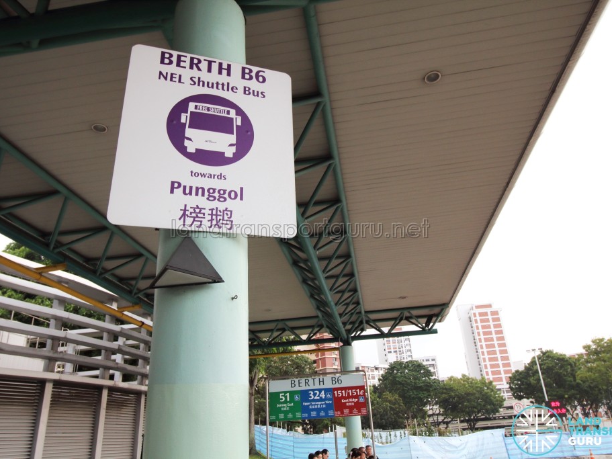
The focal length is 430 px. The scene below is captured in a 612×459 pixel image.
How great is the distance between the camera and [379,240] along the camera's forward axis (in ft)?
31.9

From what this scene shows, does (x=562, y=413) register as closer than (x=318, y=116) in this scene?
No

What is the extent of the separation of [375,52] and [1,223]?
7245 millimetres

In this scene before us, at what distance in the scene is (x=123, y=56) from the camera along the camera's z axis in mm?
4883

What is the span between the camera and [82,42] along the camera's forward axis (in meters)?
3.46

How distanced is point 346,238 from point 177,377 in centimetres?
755

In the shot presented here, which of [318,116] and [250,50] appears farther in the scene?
[318,116]

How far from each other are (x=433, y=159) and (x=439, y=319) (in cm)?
1005

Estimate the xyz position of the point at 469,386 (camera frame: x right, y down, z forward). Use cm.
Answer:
(2469, 2368, 6533)

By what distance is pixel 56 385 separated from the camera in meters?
8.74

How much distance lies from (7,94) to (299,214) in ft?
14.1

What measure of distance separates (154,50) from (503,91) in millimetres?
4979

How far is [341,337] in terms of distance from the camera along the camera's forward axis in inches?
634

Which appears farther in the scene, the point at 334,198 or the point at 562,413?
the point at 562,413

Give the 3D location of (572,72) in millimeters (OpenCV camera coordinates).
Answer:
(3400, -2000, 5538)

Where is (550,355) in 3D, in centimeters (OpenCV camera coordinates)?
(3242, 1675, 5740)

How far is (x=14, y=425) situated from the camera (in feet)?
25.9

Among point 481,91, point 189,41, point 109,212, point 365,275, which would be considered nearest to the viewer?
point 109,212

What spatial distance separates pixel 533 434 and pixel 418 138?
2169 centimetres

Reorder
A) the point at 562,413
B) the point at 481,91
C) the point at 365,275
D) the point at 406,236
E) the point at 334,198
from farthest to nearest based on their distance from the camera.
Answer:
the point at 562,413, the point at 365,275, the point at 406,236, the point at 334,198, the point at 481,91

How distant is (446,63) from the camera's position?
17.4 ft

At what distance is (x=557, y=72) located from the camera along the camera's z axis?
5571 millimetres

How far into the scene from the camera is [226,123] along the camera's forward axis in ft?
7.75
